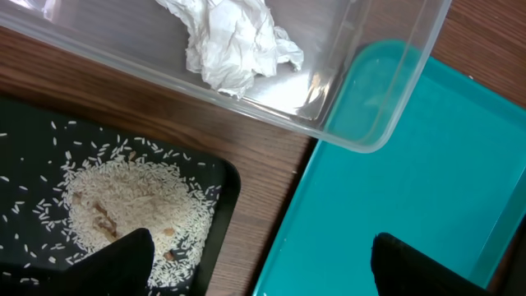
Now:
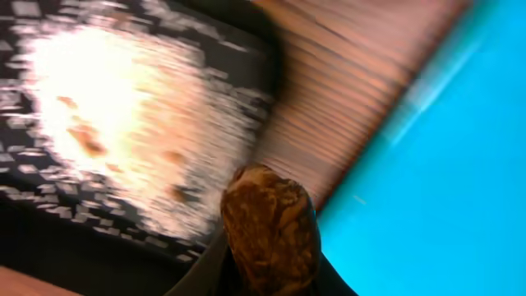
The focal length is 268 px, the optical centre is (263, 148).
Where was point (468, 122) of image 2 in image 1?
[329, 188]
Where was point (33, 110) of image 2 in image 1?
[66, 216]
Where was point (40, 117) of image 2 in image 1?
[71, 220]
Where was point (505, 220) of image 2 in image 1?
[358, 234]
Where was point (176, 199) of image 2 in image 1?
[170, 259]
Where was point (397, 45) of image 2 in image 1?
[288, 155]
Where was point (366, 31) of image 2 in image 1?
[273, 150]
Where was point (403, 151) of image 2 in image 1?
[301, 207]
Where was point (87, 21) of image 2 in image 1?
[112, 158]
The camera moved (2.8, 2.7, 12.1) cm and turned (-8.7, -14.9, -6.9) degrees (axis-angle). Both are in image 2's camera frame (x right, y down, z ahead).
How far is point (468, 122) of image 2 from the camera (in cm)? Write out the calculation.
Match in image 1: (329, 188)
Lens distortion: small
Without the rotation = (329, 188) rotated by (8.7, 14.9, 6.9) degrees = (405, 162)
Shift in x = 405 - 468 = -63 px
Pixels from centre = 405 - 263 = 142 px
Depth = (focal length * move right - pixels from centre * move ahead) / shift = (268 * 2.8 - 142 * 12.1) / (-63) = (750.4 - 1718.2) / (-63) = -967.8 / (-63) = 15.4 cm
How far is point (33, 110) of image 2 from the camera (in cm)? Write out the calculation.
Match in image 1: (66, 216)
Lens distortion: small
Without the rotation = (66, 216) rotated by (8.7, 14.9, 6.9) degrees = (157, 151)
Shift in x = 157 - 33 = 124 px
Pixels from centre = 157 - 263 = -106 px
Depth = (focal length * move right - pixels from centre * move ahead) / shift = (268 * 2.8 - (-106) * 12.1) / 124 = (750.4 - (-1282.6)) / 124 = 2033 / 124 = 16.4 cm
